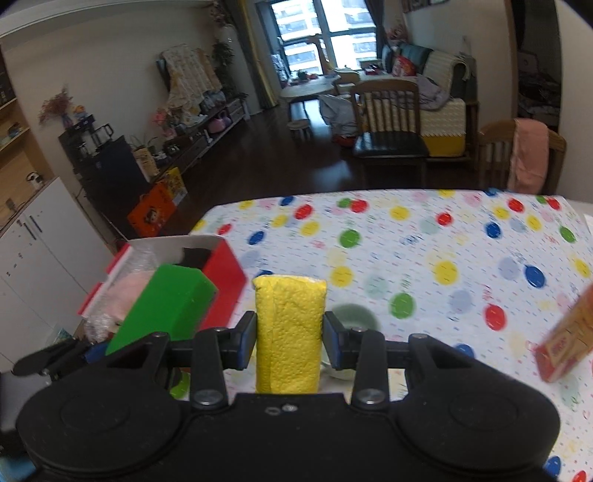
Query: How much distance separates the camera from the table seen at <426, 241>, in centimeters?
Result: 46.0 centimeters
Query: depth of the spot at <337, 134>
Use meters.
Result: 2.456 meters
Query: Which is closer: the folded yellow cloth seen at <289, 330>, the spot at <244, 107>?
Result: The folded yellow cloth seen at <289, 330>
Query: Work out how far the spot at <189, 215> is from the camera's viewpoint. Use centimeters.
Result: 231.2 centimeters
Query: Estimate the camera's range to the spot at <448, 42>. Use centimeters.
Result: 153.8 centimeters
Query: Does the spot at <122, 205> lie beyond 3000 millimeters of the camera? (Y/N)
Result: N
